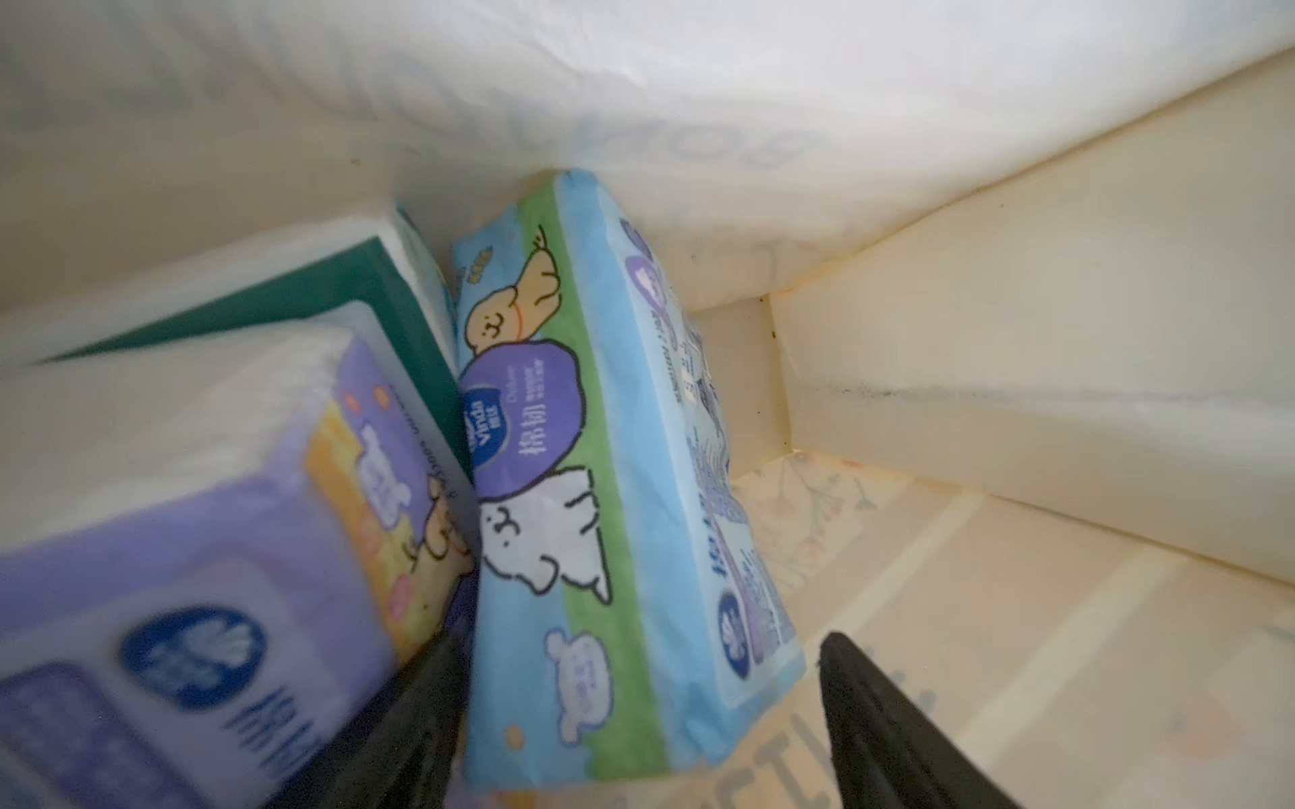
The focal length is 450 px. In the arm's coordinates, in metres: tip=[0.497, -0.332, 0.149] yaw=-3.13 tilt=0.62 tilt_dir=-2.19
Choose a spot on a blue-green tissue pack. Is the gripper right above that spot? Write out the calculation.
Blue-green tissue pack: pixel (609, 491)
Going straight down, the gripper lands at: (645, 658)
Error right in the image ~ -0.007 m
Error up in the image ~ 0.033 m
Image right, in the arm's axes = (cos(yaw), sin(yaw)) = (cos(-3.13), sin(-3.13)) = (-1.000, -0.012)
Image up, in the arm's axes = (-sin(yaw), cos(yaw)) = (0.012, -1.000)
Move = error right * image right + error up * image up = -0.007 * (-1.000, -0.012) + 0.033 * (0.012, -1.000) = (0.007, -0.033) m
Goal = tip + move = (0.497, -0.332) + (0.007, -0.033) = (0.504, -0.365) m
Distance to move = sqrt(0.007**2 + (-0.033)**2) = 0.034 m
Lined up (within 0.02 m)? 0.034 >= 0.02, so no
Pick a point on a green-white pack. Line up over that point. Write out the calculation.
Green-white pack: pixel (315, 294)
Going straight down, the gripper lands at: (645, 658)
Error right in the image ~ -0.063 m
Error up in the image ~ 0.072 m
Image right, in the arm's axes = (cos(yaw), sin(yaw)) = (cos(-3.13), sin(-3.13)) = (-1.000, -0.012)
Image up, in the arm's axes = (-sin(yaw), cos(yaw)) = (0.012, -1.000)
Move = error right * image right + error up * image up = -0.063 * (-1.000, -0.012) + 0.072 * (0.012, -1.000) = (0.064, -0.071) m
Goal = tip + move = (0.497, -0.332) + (0.064, -0.071) = (0.561, -0.403) m
Distance to move = sqrt(0.064**2 + (-0.071)**2) = 0.096 m
Lined up already (within 0.02 m)? 0.096 >= 0.02, so no
